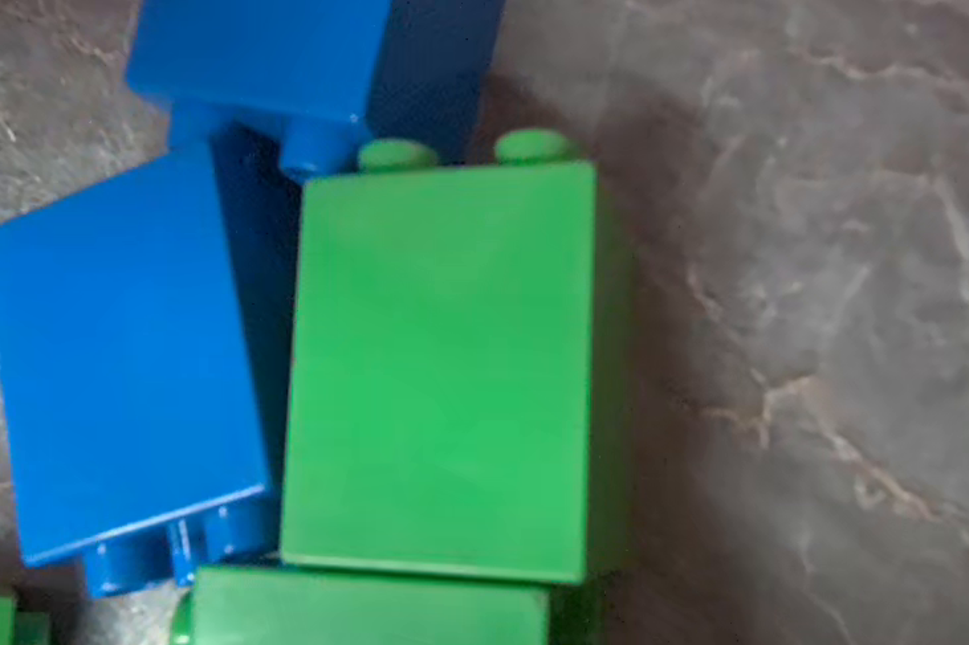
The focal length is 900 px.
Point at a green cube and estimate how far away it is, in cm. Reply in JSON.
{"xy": [454, 468], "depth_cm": 8.8}
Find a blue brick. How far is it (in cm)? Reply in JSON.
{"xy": [321, 16], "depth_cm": 9.8}
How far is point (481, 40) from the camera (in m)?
0.122
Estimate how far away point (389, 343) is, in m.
0.091
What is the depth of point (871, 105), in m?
0.113
